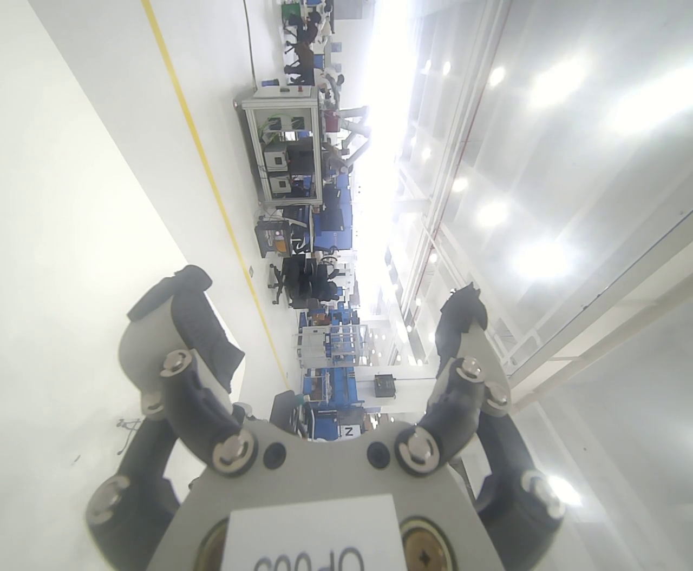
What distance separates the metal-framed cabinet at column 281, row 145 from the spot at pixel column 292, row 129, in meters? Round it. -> ~0.24 meters
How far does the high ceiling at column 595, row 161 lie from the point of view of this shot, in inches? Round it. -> Somewhere near 134 inches.
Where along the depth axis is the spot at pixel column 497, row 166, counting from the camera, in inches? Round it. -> The depth is 194 inches.
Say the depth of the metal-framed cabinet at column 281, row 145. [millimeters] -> Depth: 3088 millimeters.
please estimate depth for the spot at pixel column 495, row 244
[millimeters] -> Depth: 5254 millimeters.
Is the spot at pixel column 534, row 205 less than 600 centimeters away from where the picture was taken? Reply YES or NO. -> YES.
